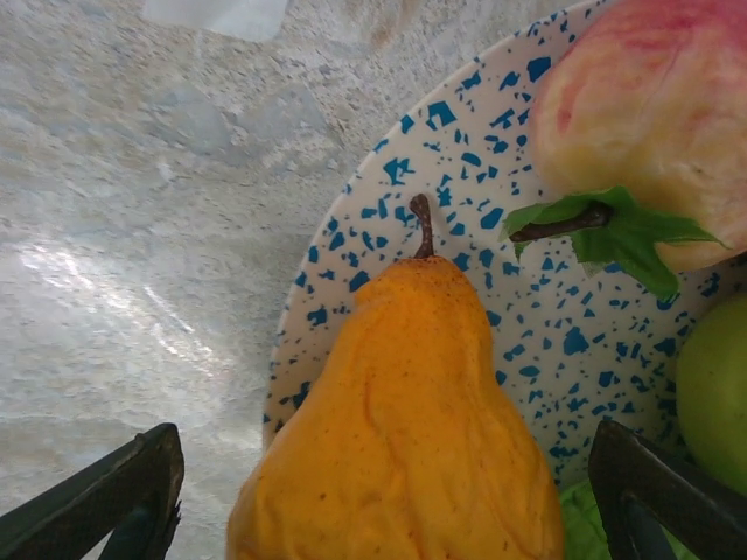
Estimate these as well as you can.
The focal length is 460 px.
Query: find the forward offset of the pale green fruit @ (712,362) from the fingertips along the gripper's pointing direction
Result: 24 millimetres
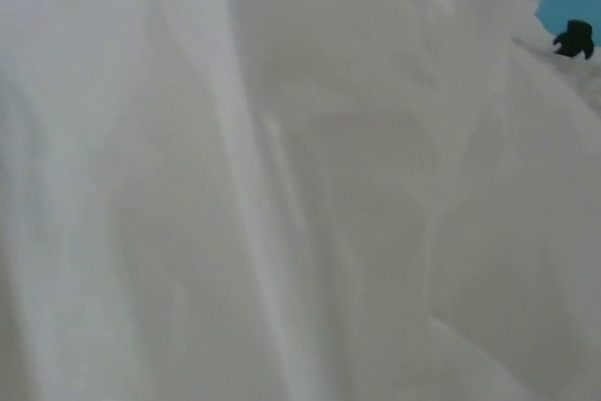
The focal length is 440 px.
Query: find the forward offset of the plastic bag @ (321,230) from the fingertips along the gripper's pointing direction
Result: 213 millimetres
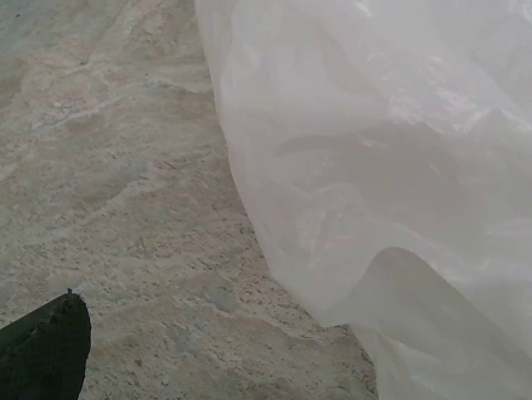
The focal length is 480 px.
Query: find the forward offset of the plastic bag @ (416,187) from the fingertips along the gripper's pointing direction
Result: 22 millimetres
